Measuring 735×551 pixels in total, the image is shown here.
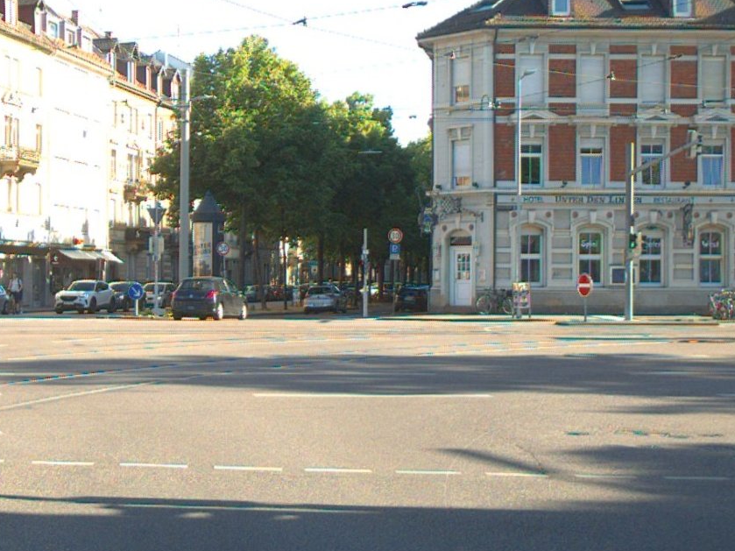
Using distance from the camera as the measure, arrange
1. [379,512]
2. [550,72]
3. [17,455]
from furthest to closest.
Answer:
[550,72], [17,455], [379,512]

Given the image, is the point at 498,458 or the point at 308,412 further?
the point at 308,412

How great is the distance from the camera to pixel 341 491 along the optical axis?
31.9 ft

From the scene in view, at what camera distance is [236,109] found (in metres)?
70.0

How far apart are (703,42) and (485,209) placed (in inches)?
439

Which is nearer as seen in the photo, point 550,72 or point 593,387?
point 593,387

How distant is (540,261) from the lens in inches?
2342

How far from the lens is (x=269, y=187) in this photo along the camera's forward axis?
72164mm

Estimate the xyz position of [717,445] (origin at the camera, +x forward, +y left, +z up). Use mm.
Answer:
(13144, -3108, -1448)

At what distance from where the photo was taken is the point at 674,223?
5989 centimetres

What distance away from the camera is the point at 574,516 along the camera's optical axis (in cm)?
910

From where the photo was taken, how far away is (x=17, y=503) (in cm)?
862

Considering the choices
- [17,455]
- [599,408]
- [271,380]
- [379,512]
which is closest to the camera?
[379,512]

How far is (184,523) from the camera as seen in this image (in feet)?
27.2

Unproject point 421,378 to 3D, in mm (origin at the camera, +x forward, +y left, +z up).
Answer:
(19354, -726, -1333)

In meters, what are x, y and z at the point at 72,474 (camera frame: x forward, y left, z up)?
(10.03, 2.12, -1.36)

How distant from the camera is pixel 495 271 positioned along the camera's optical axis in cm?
5887

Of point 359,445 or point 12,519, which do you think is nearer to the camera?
point 12,519

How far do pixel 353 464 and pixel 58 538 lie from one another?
3804 millimetres

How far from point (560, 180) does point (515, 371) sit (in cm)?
3896

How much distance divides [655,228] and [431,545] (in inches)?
2103

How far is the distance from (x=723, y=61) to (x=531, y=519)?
54.1 meters

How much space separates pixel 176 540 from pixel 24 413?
6564mm
